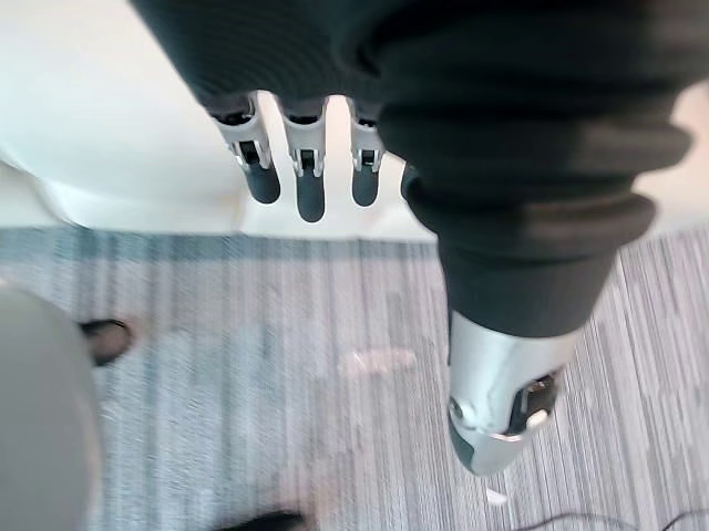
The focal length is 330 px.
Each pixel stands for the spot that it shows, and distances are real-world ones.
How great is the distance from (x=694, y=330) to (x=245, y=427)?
1369 mm

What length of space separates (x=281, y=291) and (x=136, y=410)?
0.978 ft

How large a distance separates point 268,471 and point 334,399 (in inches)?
6.47

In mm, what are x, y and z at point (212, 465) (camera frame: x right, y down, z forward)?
(-252, 321, 565)

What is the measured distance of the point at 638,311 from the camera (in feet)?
3.220

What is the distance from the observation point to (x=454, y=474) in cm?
74.3

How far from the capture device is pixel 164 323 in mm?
574

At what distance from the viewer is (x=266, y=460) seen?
0.601m

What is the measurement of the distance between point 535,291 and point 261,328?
61.8 centimetres

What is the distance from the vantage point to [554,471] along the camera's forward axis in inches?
32.23

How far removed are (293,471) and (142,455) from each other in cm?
24.7

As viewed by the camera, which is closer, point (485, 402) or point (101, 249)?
point (485, 402)

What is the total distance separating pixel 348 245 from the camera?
72.8cm

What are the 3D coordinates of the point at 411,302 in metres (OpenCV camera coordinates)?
(0.111, 0.065, 0.767)

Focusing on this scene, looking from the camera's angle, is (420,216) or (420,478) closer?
(420,216)

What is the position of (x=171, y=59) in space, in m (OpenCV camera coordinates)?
(-0.038, -0.042, 0.067)

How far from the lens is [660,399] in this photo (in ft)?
3.153

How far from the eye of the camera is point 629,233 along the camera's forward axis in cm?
6.4

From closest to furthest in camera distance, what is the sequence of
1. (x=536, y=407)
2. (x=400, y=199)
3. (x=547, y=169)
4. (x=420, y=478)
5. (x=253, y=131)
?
(x=547, y=169) → (x=536, y=407) → (x=253, y=131) → (x=400, y=199) → (x=420, y=478)

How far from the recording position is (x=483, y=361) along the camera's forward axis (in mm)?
80

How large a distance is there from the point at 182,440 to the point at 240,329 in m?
0.198

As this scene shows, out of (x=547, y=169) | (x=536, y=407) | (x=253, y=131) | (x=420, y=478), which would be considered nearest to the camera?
(x=547, y=169)
